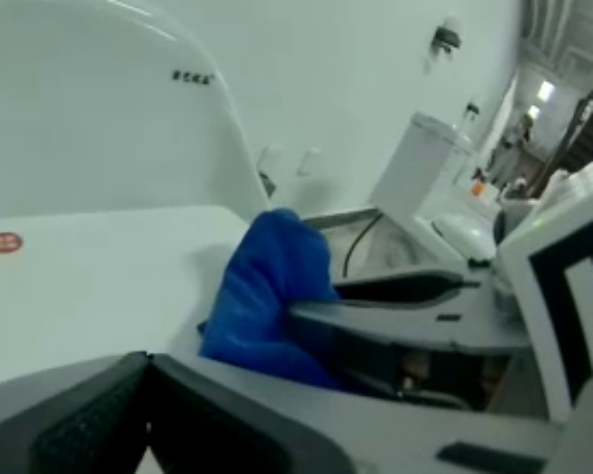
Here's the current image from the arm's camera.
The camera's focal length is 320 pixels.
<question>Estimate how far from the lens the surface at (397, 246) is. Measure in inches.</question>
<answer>In camera coordinates, the surface at (397, 246) has a depth of 50.3 in.</answer>
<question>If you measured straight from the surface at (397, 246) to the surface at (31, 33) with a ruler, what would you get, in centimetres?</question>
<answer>From the surface at (397, 246) to the surface at (31, 33) it is 126.9 cm.</answer>
